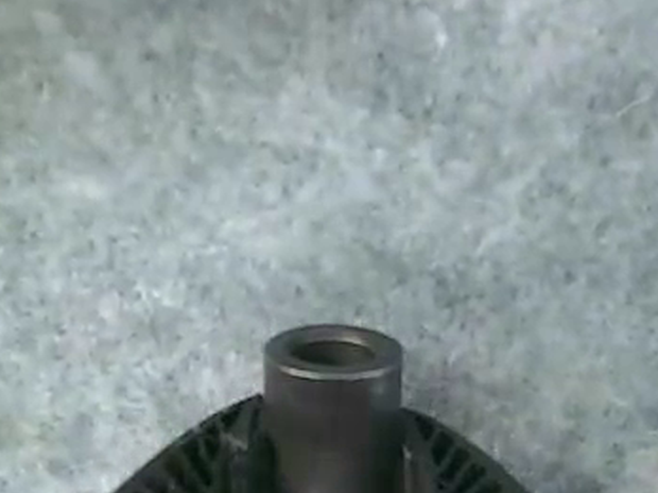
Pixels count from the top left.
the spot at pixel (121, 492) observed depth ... 4 in
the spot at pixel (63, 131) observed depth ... 5 in
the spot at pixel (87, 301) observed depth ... 5 in
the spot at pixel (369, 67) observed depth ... 5 in
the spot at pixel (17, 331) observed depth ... 5 in
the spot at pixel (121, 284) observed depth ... 5 in
